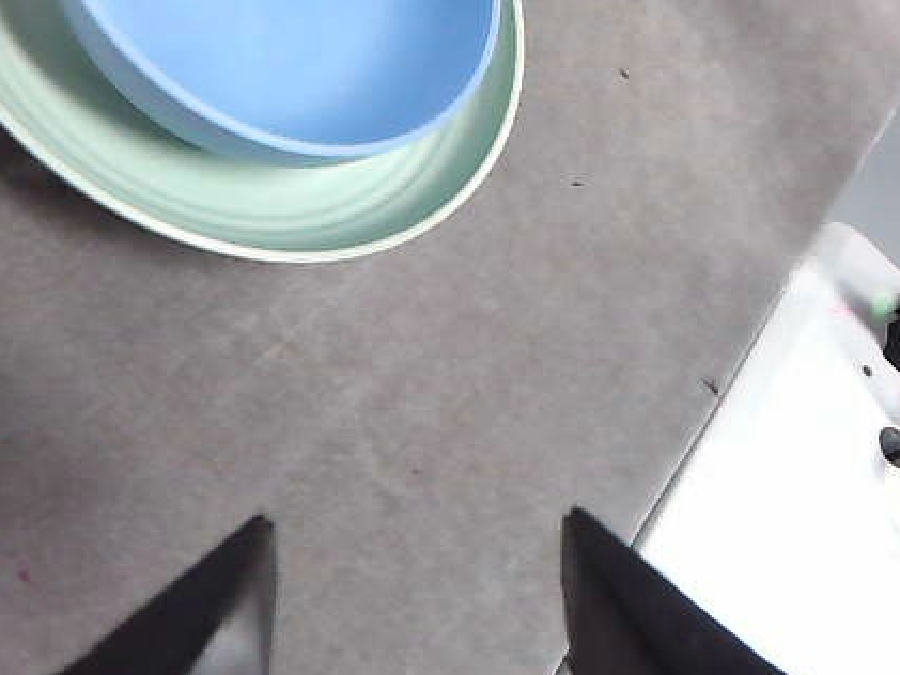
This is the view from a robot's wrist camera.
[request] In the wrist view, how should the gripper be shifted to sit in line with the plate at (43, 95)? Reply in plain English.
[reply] Depth aside, aligning with the plate at (43, 95) needs a move of 0.12 m left and 0.03 m up.
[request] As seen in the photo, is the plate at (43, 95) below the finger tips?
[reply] No.
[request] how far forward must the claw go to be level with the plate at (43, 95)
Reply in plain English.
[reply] For the fingertips to be even with the plate at (43, 95), the arm must advance 0.21 m.
